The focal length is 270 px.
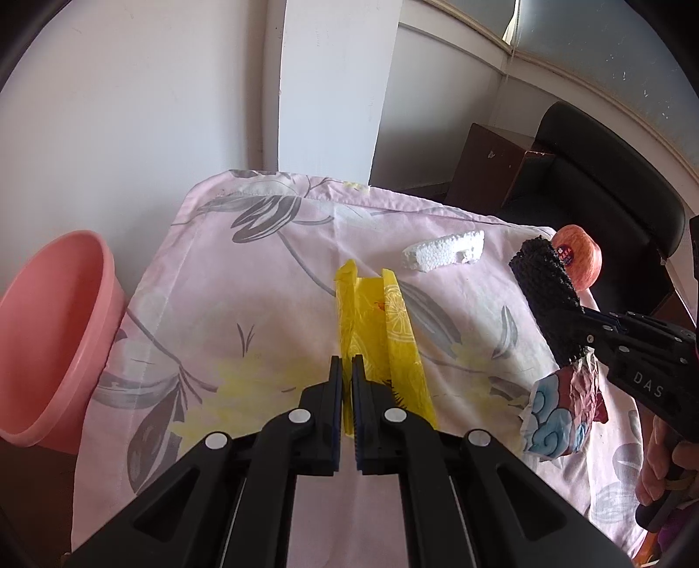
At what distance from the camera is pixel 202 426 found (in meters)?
0.13

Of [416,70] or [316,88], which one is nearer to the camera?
[316,88]

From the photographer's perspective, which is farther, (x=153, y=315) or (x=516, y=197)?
(x=516, y=197)

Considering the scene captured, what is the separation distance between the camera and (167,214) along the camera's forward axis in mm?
524

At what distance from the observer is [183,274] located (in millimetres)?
194

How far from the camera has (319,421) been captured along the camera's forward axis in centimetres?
8.2

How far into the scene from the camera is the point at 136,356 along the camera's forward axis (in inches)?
5.51

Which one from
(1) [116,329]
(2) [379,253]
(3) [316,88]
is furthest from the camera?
(3) [316,88]

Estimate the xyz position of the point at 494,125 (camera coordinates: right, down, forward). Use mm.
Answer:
(829, -961, 1120)

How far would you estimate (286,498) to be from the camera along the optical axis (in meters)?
0.05

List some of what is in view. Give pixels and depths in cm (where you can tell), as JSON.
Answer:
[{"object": "yellow plastic bag", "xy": [380, 323], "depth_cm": 13.6}, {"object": "pink basin", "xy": [52, 331]}]

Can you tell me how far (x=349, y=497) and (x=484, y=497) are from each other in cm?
10.1

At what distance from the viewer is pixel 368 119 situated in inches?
21.64

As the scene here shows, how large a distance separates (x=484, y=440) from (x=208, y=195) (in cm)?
32.4

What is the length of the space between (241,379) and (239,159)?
581mm

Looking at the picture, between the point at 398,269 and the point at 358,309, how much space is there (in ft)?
0.36

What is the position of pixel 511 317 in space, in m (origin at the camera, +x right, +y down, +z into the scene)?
(0.153, 0.020, 0.218)

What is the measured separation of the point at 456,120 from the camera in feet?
3.36
